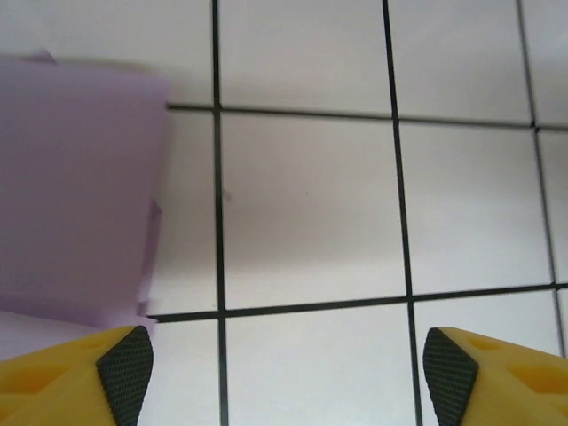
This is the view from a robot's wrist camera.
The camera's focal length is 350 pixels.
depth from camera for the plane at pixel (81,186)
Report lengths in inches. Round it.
About 6 inches.
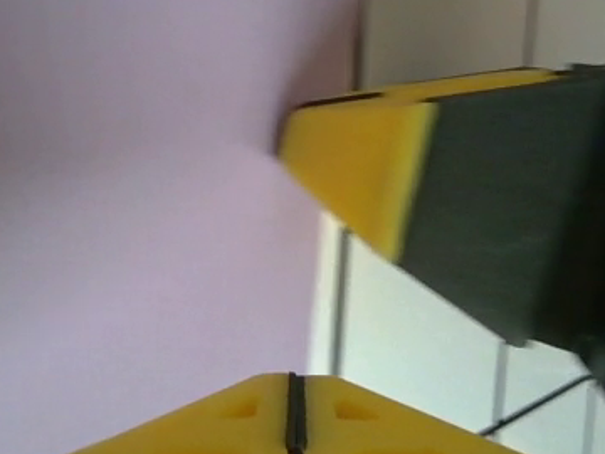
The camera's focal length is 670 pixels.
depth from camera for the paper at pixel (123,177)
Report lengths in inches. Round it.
About 5 inches.
